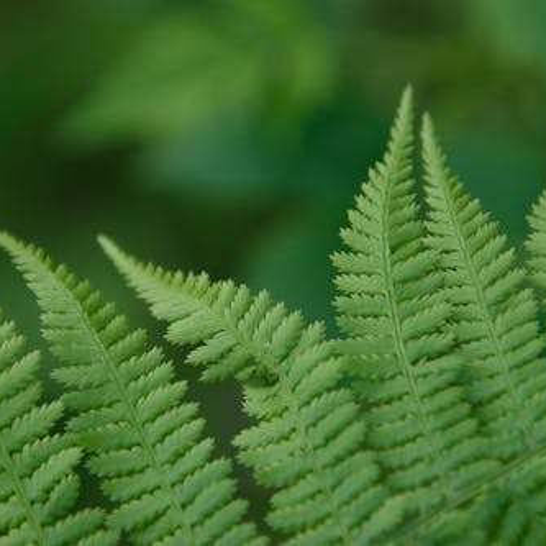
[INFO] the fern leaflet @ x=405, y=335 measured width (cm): 2.4
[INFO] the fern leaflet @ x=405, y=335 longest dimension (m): 0.096
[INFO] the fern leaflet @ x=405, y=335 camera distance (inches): 12.6
